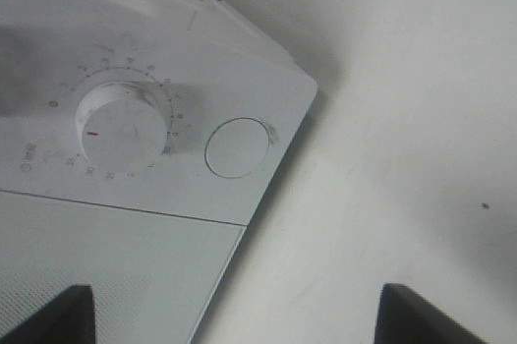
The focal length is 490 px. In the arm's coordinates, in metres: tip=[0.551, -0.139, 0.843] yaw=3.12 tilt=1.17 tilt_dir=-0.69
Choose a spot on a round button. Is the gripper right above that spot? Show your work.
Round button: at (237, 148)
Going straight down, the gripper lands at: (486, 318)
Error right in the picture ≈ -0.099 m
Error up in the picture ≈ 0.083 m
Picture right, in the arm's axes = (cos(yaw), sin(yaw)) = (cos(3.12), sin(3.12)) = (-1.000, 0.022)
Picture up, in the arm's axes = (-sin(yaw), cos(yaw)) = (-0.022, -1.000)
Move = error right · picture right + error up · picture up = -0.099 · (-1.000, 0.022) + 0.083 · (-0.022, -1.000) = (0.097, -0.085) m
Target = tip + move = (0.551, -0.139) + (0.097, -0.085) = (0.648, -0.224) m
Distance to move = √(0.097² + (-0.085)²) = 0.129 m
Lined up (within 0.02 m)? 0.129 ≥ 0.02, so no
